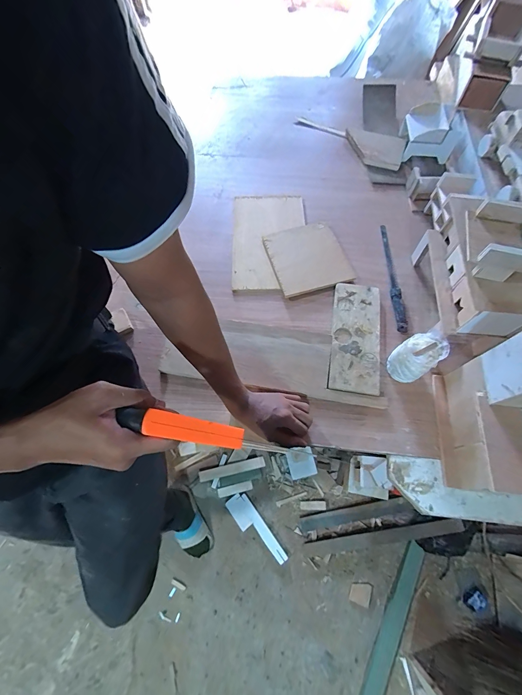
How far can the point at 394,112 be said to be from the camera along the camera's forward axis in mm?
927

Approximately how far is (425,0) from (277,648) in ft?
9.011

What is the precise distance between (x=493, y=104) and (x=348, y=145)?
0.381m

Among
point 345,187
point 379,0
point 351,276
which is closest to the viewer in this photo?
point 351,276

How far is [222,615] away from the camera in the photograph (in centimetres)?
102.2

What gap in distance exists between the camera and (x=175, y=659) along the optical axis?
0.965 metres

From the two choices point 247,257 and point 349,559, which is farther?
point 349,559

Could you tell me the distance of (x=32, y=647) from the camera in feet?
3.246

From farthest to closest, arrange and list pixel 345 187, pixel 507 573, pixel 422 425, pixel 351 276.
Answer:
pixel 507 573, pixel 345 187, pixel 351 276, pixel 422 425

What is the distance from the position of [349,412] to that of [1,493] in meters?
0.537

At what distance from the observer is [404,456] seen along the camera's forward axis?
524 mm

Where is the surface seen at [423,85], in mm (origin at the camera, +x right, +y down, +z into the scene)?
(531, -859, 978)

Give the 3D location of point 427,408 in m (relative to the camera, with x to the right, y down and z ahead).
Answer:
(0.311, 0.113, 0.559)

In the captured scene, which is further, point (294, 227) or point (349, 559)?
point (349, 559)

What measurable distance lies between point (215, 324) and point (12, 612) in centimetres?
138.6

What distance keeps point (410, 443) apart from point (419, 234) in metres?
0.491

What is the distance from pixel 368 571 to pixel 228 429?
1.098 metres

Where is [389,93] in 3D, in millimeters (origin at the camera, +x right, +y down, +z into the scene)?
(390, -775, 909)

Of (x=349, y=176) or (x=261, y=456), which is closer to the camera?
(x=349, y=176)

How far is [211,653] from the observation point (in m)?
0.973

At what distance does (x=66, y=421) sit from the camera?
0.834 ft

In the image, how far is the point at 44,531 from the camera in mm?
481

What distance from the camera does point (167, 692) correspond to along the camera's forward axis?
928mm
